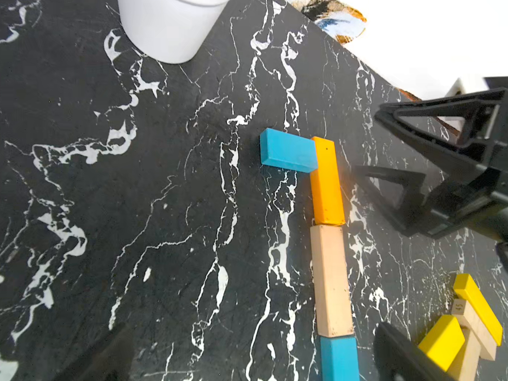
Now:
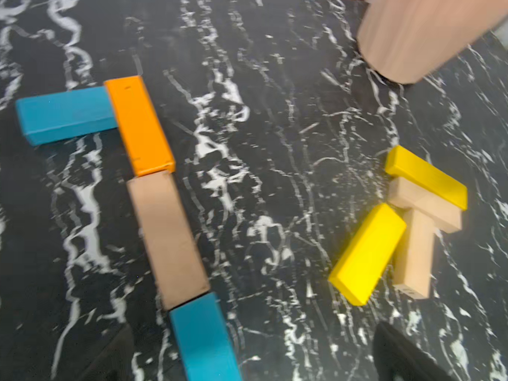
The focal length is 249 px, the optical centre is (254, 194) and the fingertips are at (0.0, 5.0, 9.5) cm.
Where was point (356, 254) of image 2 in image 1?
[435, 349]
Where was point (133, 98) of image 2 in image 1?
[329, 159]
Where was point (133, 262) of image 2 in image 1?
[303, 286]
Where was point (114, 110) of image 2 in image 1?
[317, 163]
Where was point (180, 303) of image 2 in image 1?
[336, 336]
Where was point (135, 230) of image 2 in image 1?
[308, 261]
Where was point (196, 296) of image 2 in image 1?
[345, 335]
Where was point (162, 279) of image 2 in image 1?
[329, 313]
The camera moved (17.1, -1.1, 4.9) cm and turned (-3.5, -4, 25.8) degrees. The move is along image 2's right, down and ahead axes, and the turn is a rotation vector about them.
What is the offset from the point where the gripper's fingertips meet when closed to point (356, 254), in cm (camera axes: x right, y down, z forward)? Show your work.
Match in image 1: (435, 349)
Lens distortion: small
Without the rotation = (435, 349) rotated by (3.5, 4, -25.8) degrees = (507, 238)
Shift in x = 507 − 356 = 151 px
Pixels from centre = 507 − 254 = 253 px
Depth = (focal length × move right − pixels from centre × move ahead) / shift = (249 × 17.1 − 253 × 4.9) / 151 = (4257.9 − 1239.7) / 151 = 3018.2 / 151 = 20.0 cm
Right of the camera ≈ 8.3 cm
Down from the camera ≈ 4.5 cm
Offset = (right, down, depth) − fingertips = (8.3, 4.5, 20.0) − (0.0, 5.0, 9.5) = (8.3, -0.5, 10.5) cm
Between the fingers? no
